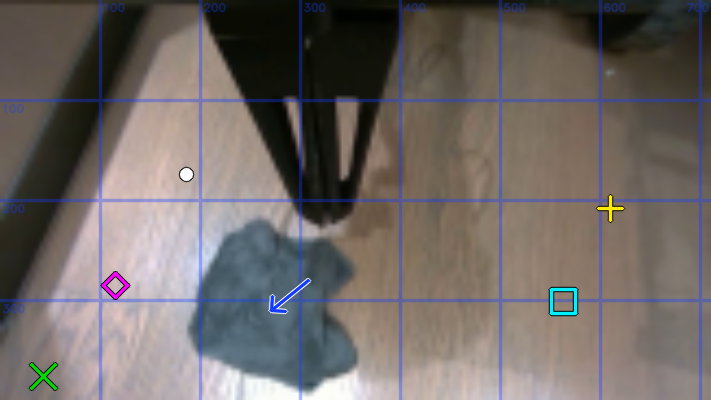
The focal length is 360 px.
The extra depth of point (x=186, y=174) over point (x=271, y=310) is 9 cm.
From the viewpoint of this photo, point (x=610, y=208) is 40 cm away.
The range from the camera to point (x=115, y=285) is 34 cm.
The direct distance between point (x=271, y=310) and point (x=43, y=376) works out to 23 cm.
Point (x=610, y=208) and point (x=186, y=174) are 47 cm apart.
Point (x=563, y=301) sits 37 cm from the camera.
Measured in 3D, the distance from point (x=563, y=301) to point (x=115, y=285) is 45 cm.
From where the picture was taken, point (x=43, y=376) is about 32 cm away.
